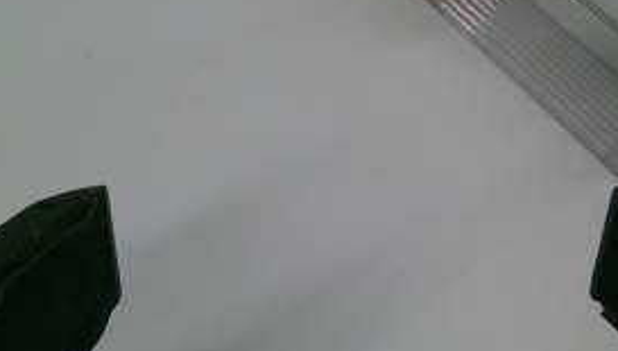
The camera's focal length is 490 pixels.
What's the camera's distance to the tray at (591, 57)?
about 15.4 inches

Give me the range from the camera to pixel (573, 277).
about 10.7 inches

Distance of pixel (229, 64) relative to the tray at (591, 57)?
about 11.3 inches

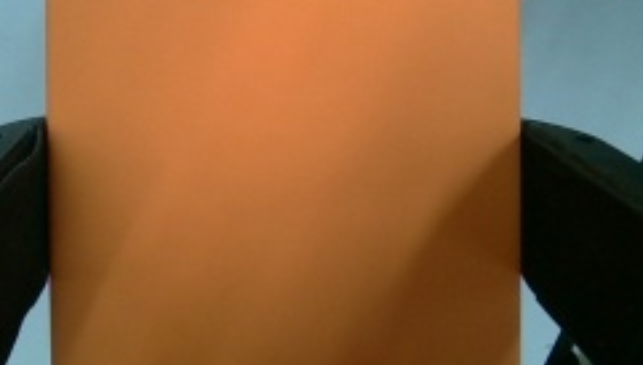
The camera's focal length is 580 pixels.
What's the camera's distance to the orange phone case at (286, 99)?
about 3.3 inches

Give me the range from the camera to pixel (177, 91).
about 3.2 inches

Distance of the orange phone case at (286, 99) relative to pixel (153, 291)?
about 1.3 inches

